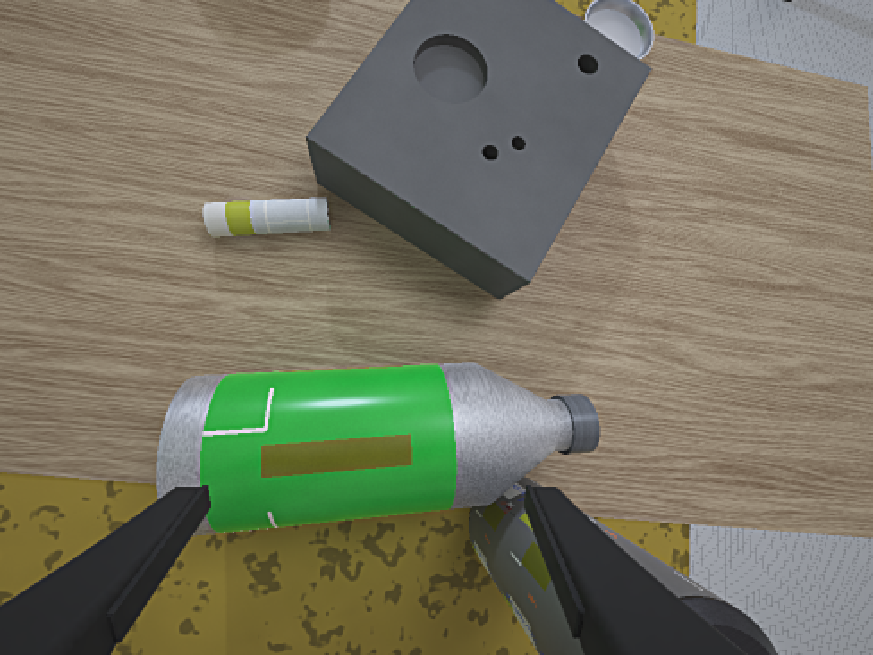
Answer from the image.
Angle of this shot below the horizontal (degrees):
78
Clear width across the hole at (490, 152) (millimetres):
9
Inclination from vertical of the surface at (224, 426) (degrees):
67
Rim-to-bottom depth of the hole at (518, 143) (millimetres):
8
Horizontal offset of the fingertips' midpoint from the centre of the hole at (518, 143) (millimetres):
171
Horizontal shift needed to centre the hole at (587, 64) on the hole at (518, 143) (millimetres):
67
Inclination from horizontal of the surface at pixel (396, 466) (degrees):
11
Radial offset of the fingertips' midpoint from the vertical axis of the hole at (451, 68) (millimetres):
196
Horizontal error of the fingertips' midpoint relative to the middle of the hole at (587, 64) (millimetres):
236
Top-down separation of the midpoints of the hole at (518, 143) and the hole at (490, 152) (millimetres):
17
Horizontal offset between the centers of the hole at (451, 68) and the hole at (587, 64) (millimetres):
80
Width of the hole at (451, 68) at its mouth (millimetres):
40
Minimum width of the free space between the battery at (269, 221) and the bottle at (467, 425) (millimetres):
79
